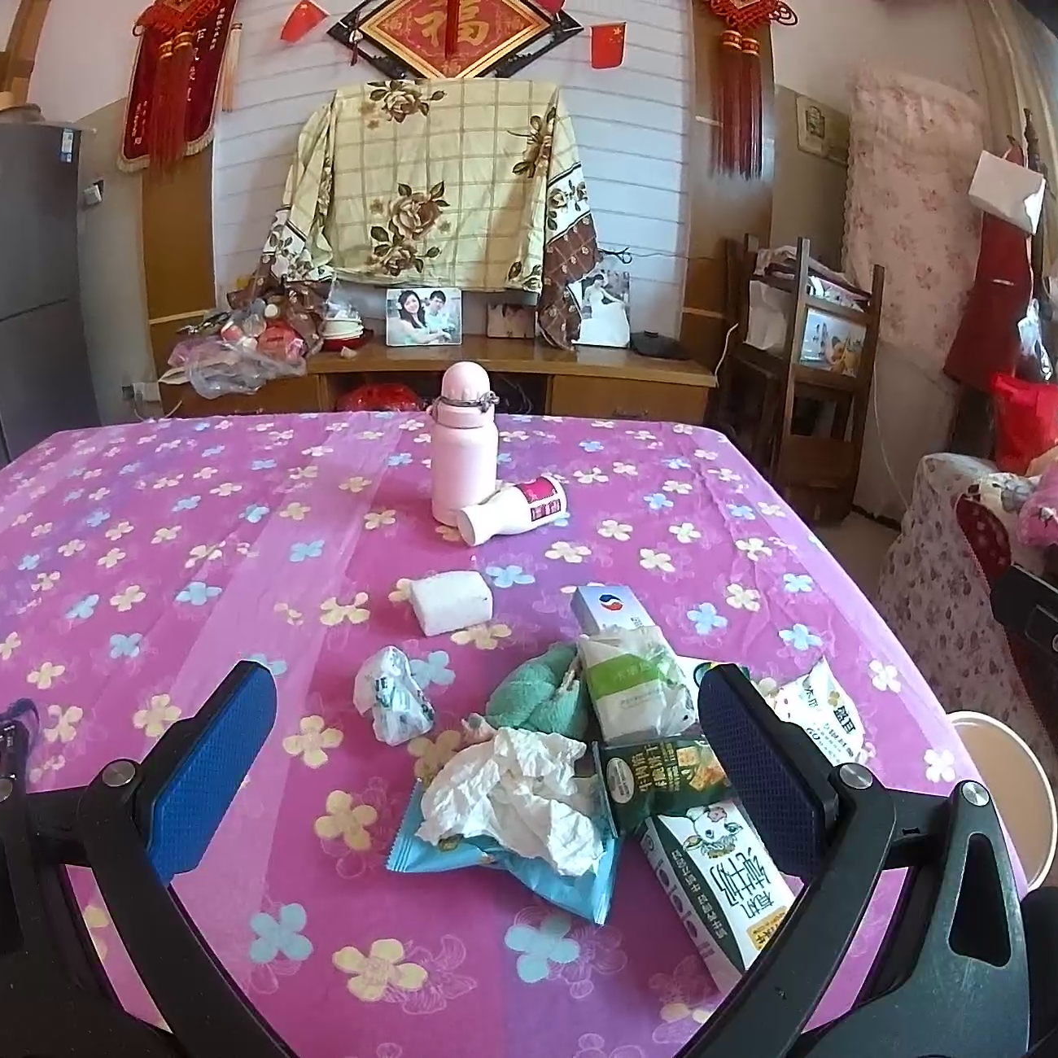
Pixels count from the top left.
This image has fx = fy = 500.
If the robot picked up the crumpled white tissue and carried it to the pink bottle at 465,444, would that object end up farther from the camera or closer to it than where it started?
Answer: farther
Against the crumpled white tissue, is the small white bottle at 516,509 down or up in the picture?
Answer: up
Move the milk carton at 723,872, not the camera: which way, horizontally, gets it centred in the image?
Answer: left
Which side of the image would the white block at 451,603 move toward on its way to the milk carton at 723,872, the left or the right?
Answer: right
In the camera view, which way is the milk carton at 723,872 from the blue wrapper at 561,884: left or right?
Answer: right
